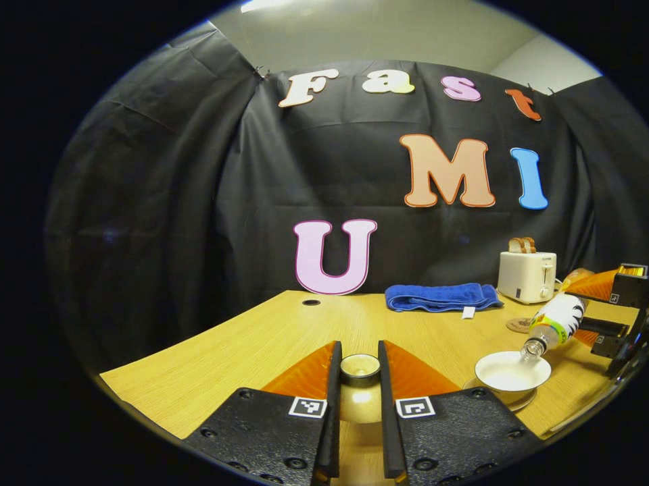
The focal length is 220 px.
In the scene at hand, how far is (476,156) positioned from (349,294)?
75.4cm

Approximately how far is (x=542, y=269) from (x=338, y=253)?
2.144ft

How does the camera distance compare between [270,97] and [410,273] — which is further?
[270,97]

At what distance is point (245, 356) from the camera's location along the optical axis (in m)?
0.268

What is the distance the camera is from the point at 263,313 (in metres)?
0.494

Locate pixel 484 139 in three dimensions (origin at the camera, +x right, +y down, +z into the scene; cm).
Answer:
(61.3, -48.6, 59.4)

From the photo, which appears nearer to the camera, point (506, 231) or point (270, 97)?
point (506, 231)

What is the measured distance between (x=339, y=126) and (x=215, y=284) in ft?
2.823

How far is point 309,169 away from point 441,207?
512mm

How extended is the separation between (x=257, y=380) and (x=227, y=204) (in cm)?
69.8

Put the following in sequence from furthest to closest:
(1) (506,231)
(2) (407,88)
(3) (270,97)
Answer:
(3) (270,97) → (2) (407,88) → (1) (506,231)

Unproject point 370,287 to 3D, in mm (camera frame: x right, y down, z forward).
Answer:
(154, 176, 715)

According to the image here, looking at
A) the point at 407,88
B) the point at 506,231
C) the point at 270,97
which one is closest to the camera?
the point at 506,231

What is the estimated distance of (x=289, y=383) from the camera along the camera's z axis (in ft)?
0.309

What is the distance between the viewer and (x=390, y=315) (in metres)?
0.472

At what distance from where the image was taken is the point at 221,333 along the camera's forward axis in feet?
1.132

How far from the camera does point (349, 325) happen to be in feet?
1.394

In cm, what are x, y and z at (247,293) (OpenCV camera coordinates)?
(-30.1, 21.6, 77.1)

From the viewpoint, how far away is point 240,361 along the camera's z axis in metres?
0.251

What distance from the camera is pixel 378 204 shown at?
0.716 meters

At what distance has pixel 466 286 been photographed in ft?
1.782

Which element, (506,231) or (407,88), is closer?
(506,231)

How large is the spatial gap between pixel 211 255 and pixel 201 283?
0.128 metres
